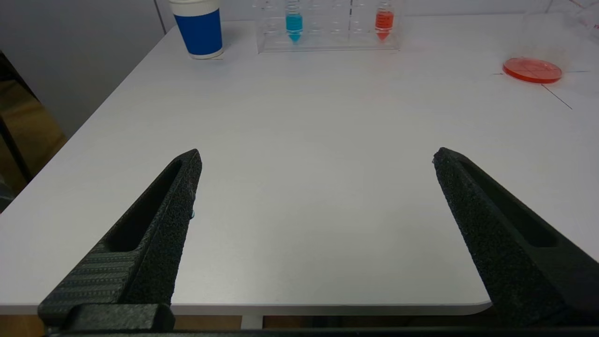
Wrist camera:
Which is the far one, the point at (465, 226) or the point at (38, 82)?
the point at (38, 82)
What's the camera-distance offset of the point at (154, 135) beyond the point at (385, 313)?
approximately 0.146 m
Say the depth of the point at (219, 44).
approximately 0.502 m
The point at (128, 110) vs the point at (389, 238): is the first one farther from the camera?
yes
